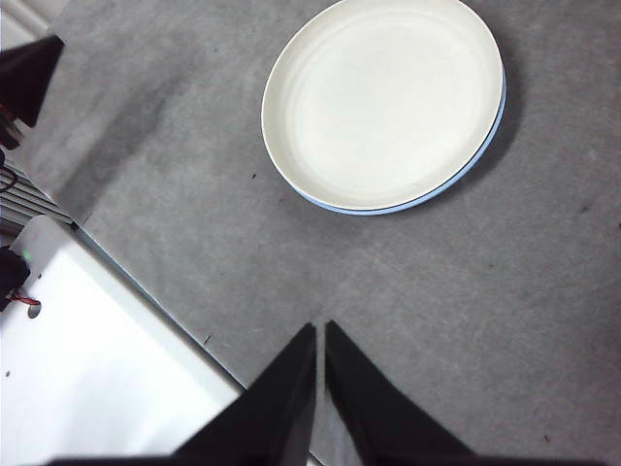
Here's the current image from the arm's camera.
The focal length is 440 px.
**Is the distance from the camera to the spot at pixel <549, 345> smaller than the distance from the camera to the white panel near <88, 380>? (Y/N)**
Y.

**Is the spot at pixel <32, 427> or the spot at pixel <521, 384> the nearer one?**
The spot at pixel <521, 384>.

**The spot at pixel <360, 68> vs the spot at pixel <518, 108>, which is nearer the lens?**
The spot at pixel <518, 108>.

